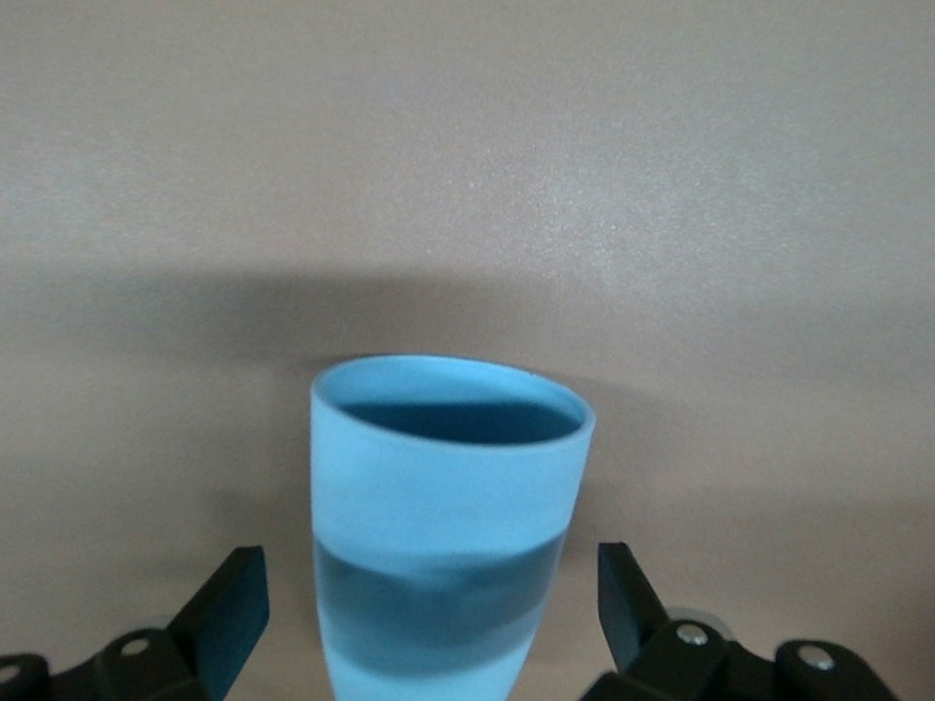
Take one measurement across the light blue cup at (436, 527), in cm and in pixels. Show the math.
Actual size ~ 7.0 cm
Endpoints: (313, 527), (566, 527)
Size in pixels = 566 - 313 = 253 px
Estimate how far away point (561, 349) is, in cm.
18.8
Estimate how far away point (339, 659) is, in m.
0.159
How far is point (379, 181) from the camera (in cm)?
17.9
